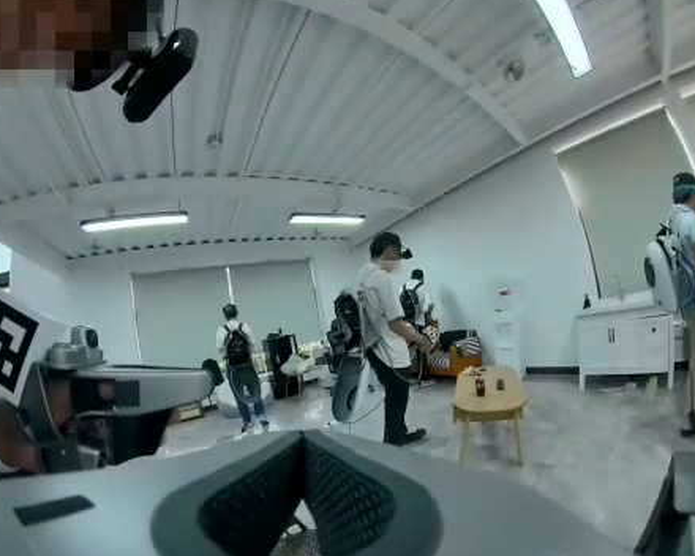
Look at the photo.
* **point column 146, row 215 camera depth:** 201 centimeters.
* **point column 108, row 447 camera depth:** 9 centimeters.
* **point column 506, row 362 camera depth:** 274 centimeters.
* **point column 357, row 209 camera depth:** 418 centimeters.
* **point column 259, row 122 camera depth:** 183 centimeters.
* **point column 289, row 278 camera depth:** 481 centimeters.
